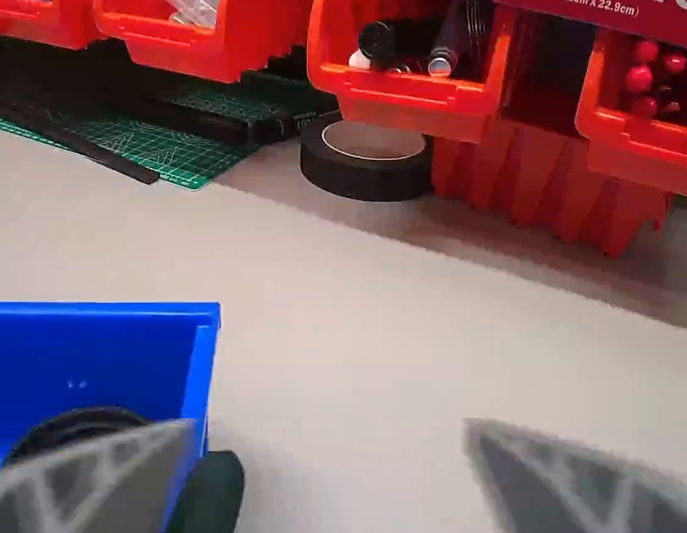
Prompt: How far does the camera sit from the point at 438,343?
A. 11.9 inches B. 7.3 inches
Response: A.

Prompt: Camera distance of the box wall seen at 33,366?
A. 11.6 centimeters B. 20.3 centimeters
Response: B.

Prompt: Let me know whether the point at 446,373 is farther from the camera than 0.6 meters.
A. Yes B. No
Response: B.

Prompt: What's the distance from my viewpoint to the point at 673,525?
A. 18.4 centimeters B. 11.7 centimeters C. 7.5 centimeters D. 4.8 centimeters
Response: C.

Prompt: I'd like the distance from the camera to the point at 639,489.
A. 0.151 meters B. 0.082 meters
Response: B.

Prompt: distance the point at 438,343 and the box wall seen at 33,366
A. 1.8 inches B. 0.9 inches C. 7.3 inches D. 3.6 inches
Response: C.

